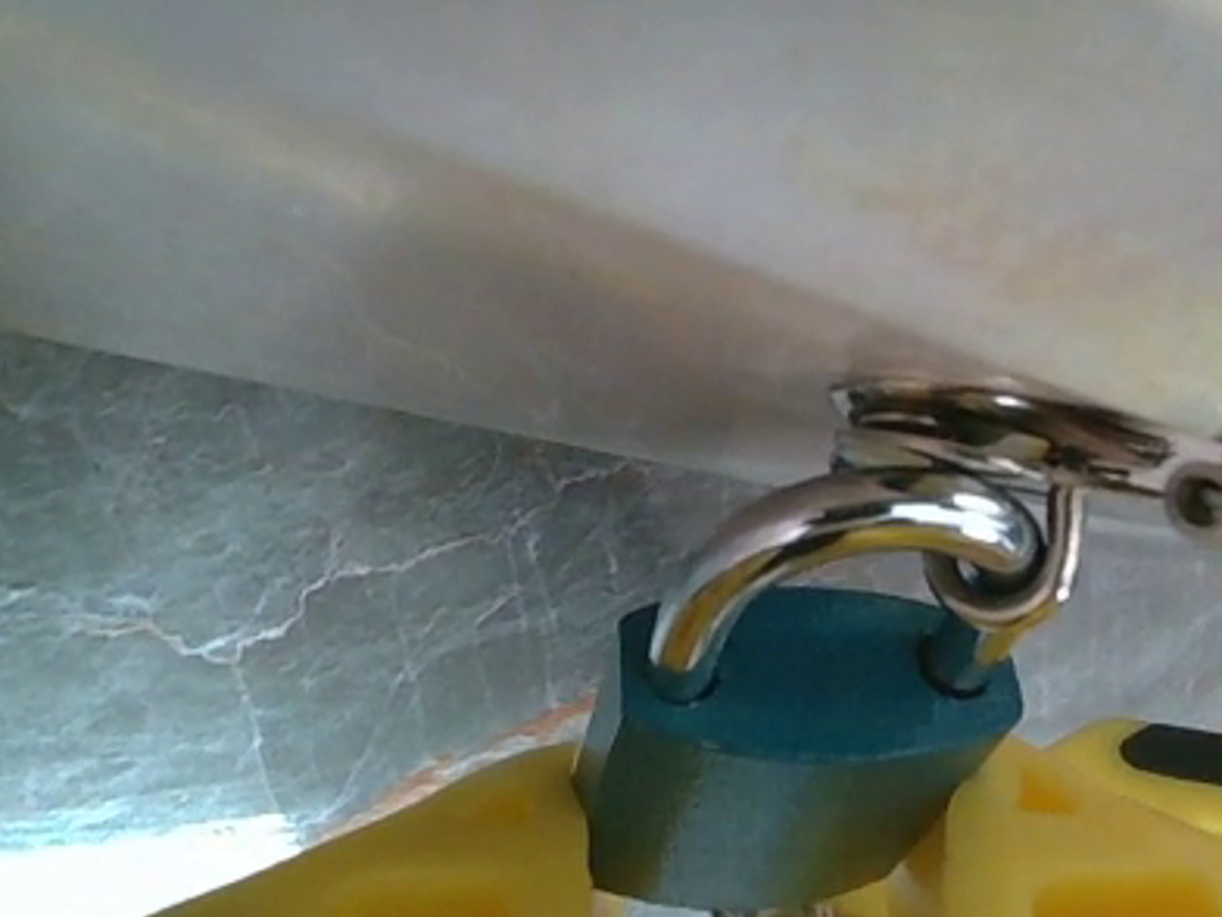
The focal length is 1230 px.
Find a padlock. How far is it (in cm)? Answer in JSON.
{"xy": [771, 753], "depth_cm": 7.5}
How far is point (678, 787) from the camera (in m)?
0.08
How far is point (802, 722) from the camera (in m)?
0.08
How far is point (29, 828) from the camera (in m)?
0.12
